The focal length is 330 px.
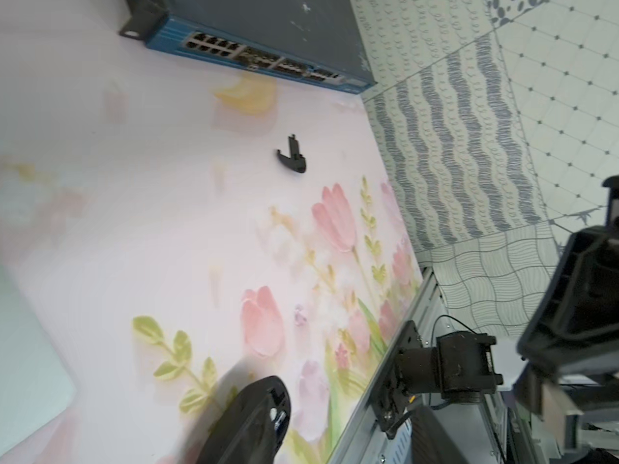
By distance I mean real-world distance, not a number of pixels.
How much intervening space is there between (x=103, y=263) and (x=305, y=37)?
0.373 meters

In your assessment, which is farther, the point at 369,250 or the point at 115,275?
the point at 369,250

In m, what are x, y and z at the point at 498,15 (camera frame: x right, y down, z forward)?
(0.344, -0.368, 0.573)

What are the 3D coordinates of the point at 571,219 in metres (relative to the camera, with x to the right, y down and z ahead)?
(0.507, -0.022, 0.592)

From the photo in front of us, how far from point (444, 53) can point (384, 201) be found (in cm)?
30.0

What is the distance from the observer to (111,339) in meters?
0.234

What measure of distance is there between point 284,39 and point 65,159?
28.1cm

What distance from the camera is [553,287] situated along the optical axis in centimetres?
11.6

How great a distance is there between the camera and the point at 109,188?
25.8cm

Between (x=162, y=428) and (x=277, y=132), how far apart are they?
31.7 centimetres

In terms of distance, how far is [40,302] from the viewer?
0.696 ft

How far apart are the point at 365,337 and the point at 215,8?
1.339 ft

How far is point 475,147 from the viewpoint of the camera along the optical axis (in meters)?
0.652

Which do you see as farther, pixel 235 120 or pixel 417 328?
pixel 417 328

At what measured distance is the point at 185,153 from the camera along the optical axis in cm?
31.6

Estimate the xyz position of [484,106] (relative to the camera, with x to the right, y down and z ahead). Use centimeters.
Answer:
(34.6, -23.1, 62.3)

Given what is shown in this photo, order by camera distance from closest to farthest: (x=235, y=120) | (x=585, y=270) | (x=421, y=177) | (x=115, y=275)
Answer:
1. (x=585, y=270)
2. (x=115, y=275)
3. (x=235, y=120)
4. (x=421, y=177)

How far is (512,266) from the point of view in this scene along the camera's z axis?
0.676 m

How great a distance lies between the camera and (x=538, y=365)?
9.4cm

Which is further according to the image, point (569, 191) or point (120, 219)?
point (569, 191)

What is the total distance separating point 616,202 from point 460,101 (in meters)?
0.583

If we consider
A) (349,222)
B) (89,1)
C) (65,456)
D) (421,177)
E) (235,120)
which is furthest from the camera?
(421,177)

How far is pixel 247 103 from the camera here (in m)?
0.401
